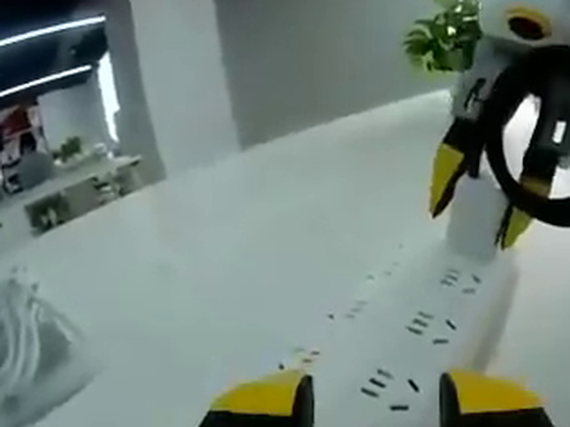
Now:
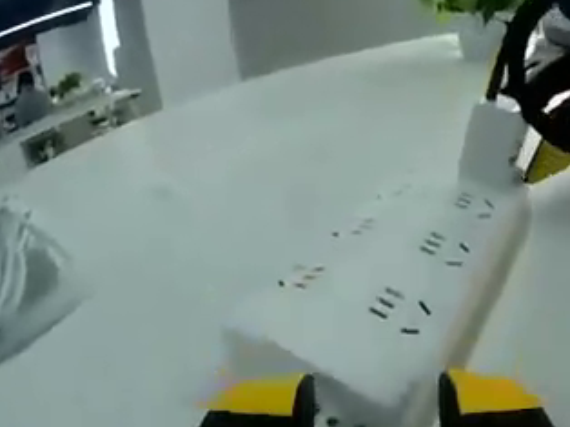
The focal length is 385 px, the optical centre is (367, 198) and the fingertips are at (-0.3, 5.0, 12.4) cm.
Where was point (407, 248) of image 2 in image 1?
[397, 328]
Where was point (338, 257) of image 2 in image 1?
[333, 339]
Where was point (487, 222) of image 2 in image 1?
[473, 297]
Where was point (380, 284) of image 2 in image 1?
[372, 365]
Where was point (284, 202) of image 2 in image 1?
[282, 281]
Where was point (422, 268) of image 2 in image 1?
[410, 347]
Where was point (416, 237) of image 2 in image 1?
[405, 317]
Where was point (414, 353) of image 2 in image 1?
[404, 426]
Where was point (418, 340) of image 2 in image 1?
[407, 415]
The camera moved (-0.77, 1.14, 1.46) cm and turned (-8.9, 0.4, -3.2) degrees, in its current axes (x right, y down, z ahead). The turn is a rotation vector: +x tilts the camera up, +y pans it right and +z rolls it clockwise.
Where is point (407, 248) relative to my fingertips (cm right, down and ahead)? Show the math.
In image 1: (397, 328)
Lens distortion: small
With the camera's turn undone = (397, 328) rotated by (8.9, -0.4, 3.2) degrees = (388, 266)
Parallax in x = 388 - 407 = -19 px
Pixels from centre = 388 - 367 = 21 px
Depth = (focal length * move right - pixels from centre * move ahead) / parallax = (385 * (-0.77) - 21 * 1.46) / (-19) = (-296.45 - 30.66) / (-19) = -327.11 / (-19) = 17.2 cm
Right of the camera = (x - centre x) * depth / focal length = (407 - 367) * 17.2 / 385 = 1.8 cm
Down from the camera = (y - centre y) * depth / focal length = (248 - 198) * 17.2 / 385 = 2.2 cm
From the fingertips = (right, down, depth) - fingertips = (1.8, 2.2, 17.2) - (-0.3, 5.0, 12.4) = (2.1, -2.8, 4.8) cm
Between the fingers? no
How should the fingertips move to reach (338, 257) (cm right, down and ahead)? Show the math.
In image 1: (333, 339)
Lens distortion: too large to triangulate
Estimated depth ~ 17.1 cm
Right of the camera = (x - centre x) * depth / focal length = (338 - 367) * 17.1 / 385 = -1.3 cm
Down from the camera = (y - centre y) * depth / focal length = (257 - 198) * 17.1 / 385 = 2.6 cm
From the fingertips = (right, down, depth) - fingertips = (-1.3, 2.6, 17.1) - (-0.3, 5.0, 12.4) = (-1.0, -2.4, 4.7) cm
Between the fingers? no
